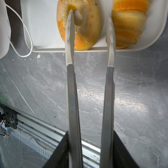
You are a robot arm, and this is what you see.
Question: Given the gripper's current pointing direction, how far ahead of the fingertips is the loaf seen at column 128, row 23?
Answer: To be level with the loaf seen at column 128, row 23, the gripper must still advance 8.7 centimeters.

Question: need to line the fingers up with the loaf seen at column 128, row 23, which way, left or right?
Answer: The side of the gripper that the loaf seen at column 128, row 23 is on is the right.

